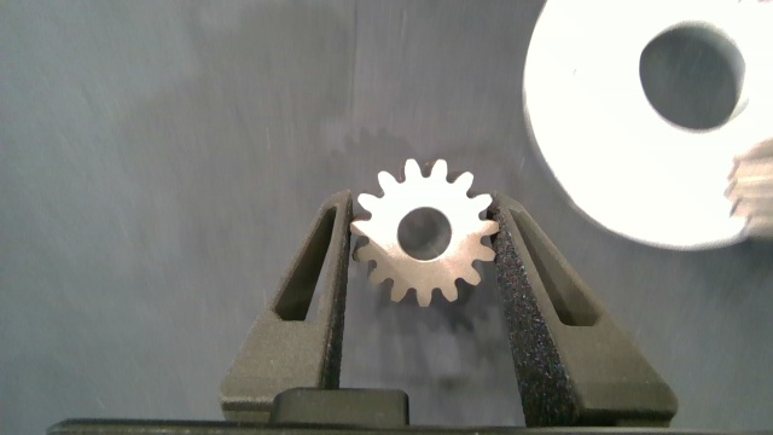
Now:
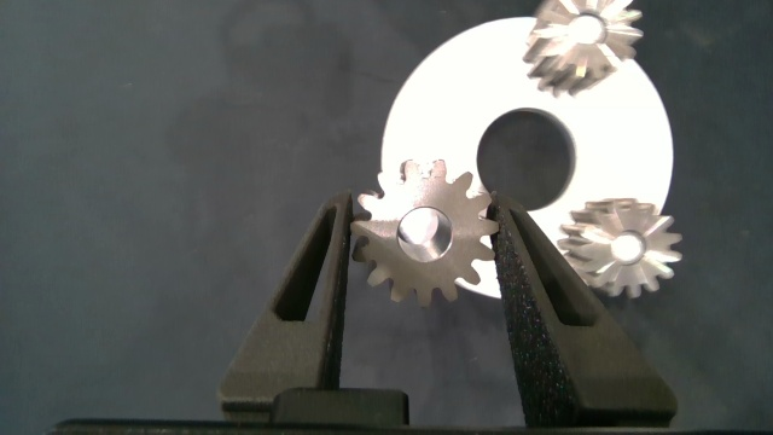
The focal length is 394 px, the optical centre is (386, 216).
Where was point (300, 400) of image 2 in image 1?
on the gripper
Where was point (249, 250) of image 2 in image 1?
[342, 148]
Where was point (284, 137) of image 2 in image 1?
[405, 17]
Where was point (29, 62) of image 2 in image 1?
out of view
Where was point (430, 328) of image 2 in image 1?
hidden
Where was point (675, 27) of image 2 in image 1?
out of view
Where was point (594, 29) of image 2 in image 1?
out of view
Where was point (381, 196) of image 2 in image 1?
on the gripper
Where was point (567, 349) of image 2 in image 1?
on the gripper
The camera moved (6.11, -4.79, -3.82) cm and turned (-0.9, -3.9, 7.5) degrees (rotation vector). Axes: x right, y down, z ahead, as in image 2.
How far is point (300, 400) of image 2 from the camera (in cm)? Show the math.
In image 1: it moves with the camera, so can't triangulate
Depth by eye ~ 6.1 cm
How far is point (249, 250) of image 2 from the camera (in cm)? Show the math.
In image 1: (342, 148)
Lens distortion: small
Corrected for the turn = (342, 148) rotated by (0.9, 3.9, -7.5) degrees = (360, 147)
Disparity in x = 360 - 249 = 111 px
Pixels from centre = 360 - 386 = -26 px
Depth = (focal length * move right - pixels from centre * move ahead) / disparity = (394 * 6.11 - (-26) * (-3.82)) / 111 = (2407.34 - 99.32) / 111 = 2308.02 / 111 = 20.8 cm
